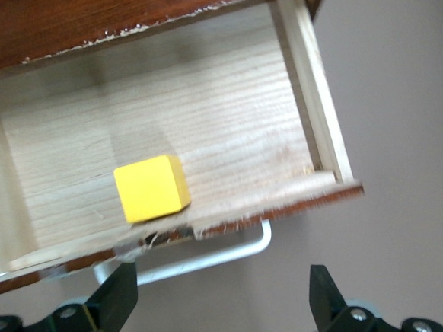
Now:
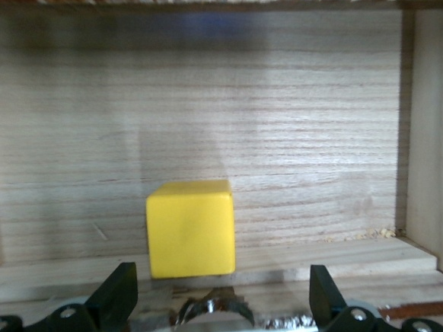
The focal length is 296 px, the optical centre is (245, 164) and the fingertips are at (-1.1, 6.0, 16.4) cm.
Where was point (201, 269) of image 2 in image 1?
[158, 211]
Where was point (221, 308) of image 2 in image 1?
[178, 237]
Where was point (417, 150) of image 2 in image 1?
[307, 102]
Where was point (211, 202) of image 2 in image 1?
[155, 162]
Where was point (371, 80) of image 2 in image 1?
[262, 62]
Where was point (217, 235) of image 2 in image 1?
[164, 185]
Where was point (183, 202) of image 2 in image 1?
[136, 167]
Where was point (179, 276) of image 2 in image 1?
[145, 218]
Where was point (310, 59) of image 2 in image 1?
[214, 60]
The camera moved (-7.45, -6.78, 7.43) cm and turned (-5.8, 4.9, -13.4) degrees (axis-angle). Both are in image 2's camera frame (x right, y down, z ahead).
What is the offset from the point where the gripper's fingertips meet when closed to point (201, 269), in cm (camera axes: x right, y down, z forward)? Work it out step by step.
Same point in image 1: (158, 211)
Lens distortion: small
Corrected for the turn = (158, 211) rotated by (5.8, -4.9, 13.4) degrees = (125, 157)
Parallax in y = 157 - 269 = -112 px
Pixels from centre = 157 - 164 = -7 px
Depth = (focal length · move down - pixels from centre · move ahead) / parallax = (296 · (-6.78) - (-7) · 7.43) / (-112) = (-2006.88 - (-52.01)) / (-112) = -1954.87 / (-112) = 17.5 cm
Right of the camera = (x - centre x) · depth / focal length = (201 - 245) · 17.5 / 296 = -2.6 cm
Down from the camera = (y - centre y) · depth / focal length = (269 - 164) · 17.5 / 296 = 6.2 cm
Offset = (right, down, depth) - fingertips = (-2.6, 6.2, 17.5) - (-1.1, 6.0, 16.4) = (-1.5, 0.2, 1.1) cm
Between the fingers? maybe
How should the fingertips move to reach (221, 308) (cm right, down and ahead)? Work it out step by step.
Same point in image 1: (178, 237)
Lens distortion: small
Corrected for the turn = (178, 237) rotated by (5.8, -4.9, 13.4) degrees = (140, 187)
Parallax in y = 187 - 308 = -121 px
Pixels from centre = 187 - 164 = 23 px
Depth = (focal length · move down - pixels from centre · move ahead) / parallax = (296 · (-6.78) - 23 · 7.43) / (-121) = (-2006.88 - 170.89) / (-121) = -2177.77 / (-121) = 18.0 cm
Right of the camera = (x - centre x) · depth / focal length = (221 - 245) · 18.0 / 296 = -1.5 cm
Down from the camera = (y - centre y) · depth / focal length = (308 - 164) · 18.0 / 296 = 8.8 cm
Offset = (right, down, depth) - fingertips = (-1.5, 8.8, 18.0) - (-1.1, 6.0, 16.4) = (-0.4, 2.8, 1.6) cm
Between the fingers? no
